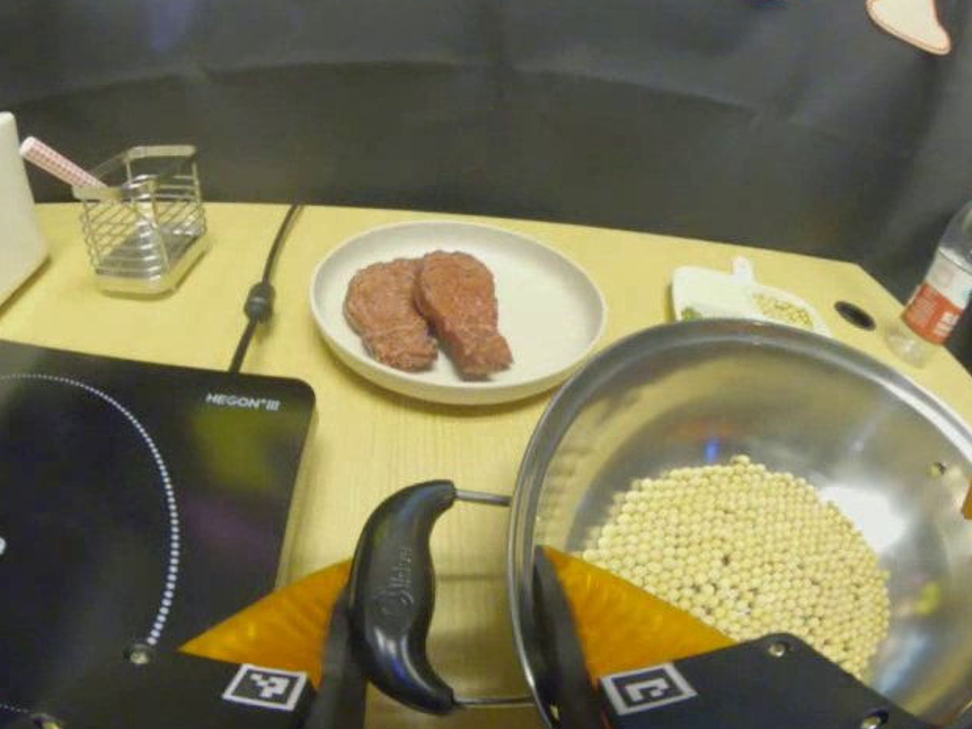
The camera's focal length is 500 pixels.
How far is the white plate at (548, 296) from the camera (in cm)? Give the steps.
True size ≈ 21.2 cm
Edges: (313, 313), (605, 313)
Size in pixels = 605 - 313 = 292 px
Depth = focal length * true size / size in pixels = 500 * 21.2 / 292 = 36.3 cm
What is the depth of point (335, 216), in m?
0.523
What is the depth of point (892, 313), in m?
0.472
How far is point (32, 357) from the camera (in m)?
0.199
